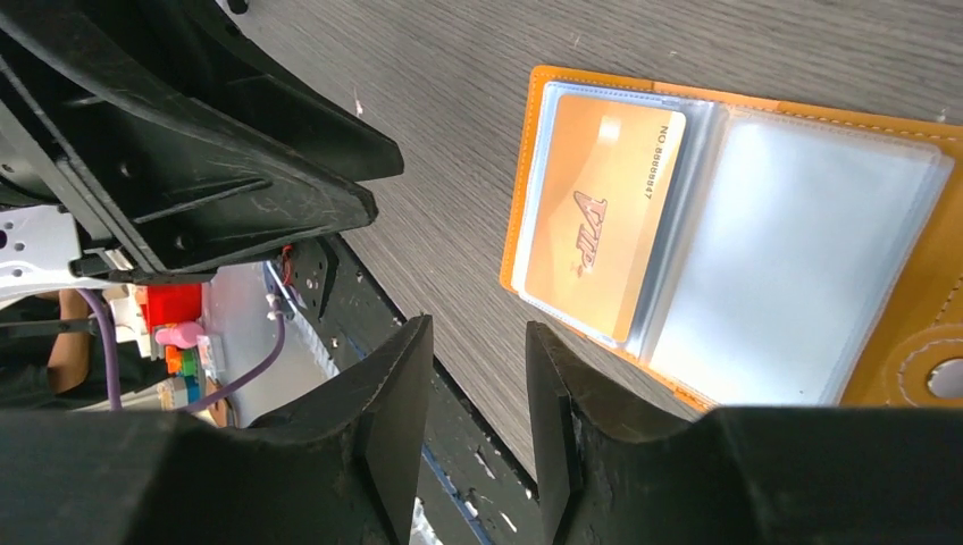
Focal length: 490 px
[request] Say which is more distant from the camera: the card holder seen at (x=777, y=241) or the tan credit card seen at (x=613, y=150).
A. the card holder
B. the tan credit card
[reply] B
